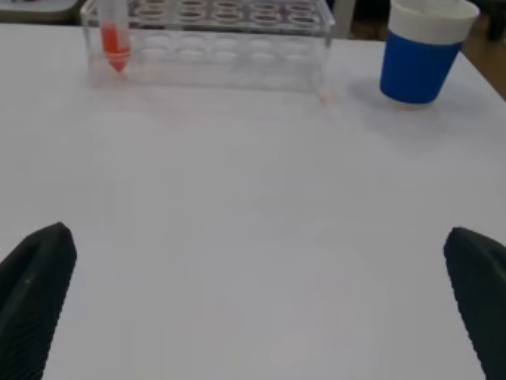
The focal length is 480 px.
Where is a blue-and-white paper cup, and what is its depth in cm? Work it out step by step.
Location: (432, 18)
Opposite edges: (387, 44), (457, 53)
Size in pixels = √((457 − 387)² + (53 − 44)²) = 71 px
True size ≈ 6.5 cm
Depth = focal length × true size ÷ size in pixels = 480 × 6.5 ÷ 71 = 43.9 cm
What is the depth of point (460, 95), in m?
0.514
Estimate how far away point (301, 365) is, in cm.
26.5
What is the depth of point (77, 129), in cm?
43.7
